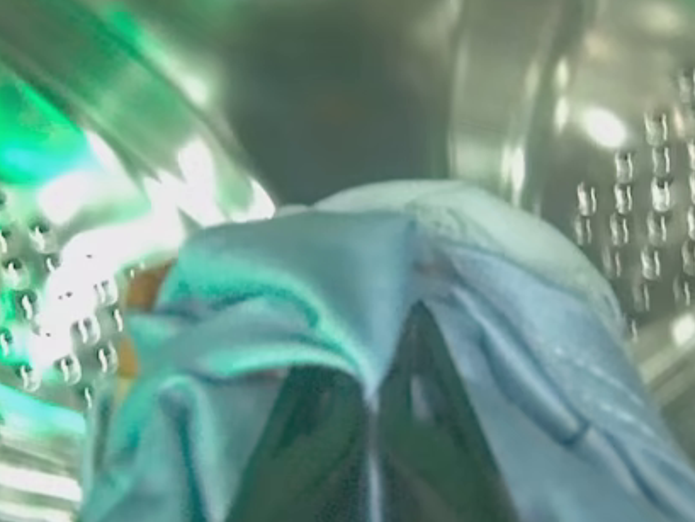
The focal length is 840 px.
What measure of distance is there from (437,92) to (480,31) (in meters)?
0.03

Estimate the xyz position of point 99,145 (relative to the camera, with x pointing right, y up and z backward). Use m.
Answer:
(-0.090, 0.042, -0.303)

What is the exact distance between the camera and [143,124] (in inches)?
11.79

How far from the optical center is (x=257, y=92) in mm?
288

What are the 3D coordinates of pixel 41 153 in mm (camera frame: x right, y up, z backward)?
(-111, 39, -304)

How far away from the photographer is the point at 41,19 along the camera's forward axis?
28.1cm

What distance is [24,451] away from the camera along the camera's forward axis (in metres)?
0.34

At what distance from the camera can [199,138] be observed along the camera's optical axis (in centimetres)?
30.0

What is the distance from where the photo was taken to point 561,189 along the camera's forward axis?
30.0 centimetres

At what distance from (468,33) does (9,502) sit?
24.5cm

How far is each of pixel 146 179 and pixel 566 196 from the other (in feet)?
0.51

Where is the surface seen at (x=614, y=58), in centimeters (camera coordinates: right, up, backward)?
(9.3, 7.1, -28.3)

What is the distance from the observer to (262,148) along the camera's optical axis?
0.978ft

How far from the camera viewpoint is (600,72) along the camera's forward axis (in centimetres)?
28.5

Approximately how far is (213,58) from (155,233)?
73 millimetres

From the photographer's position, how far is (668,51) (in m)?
0.28
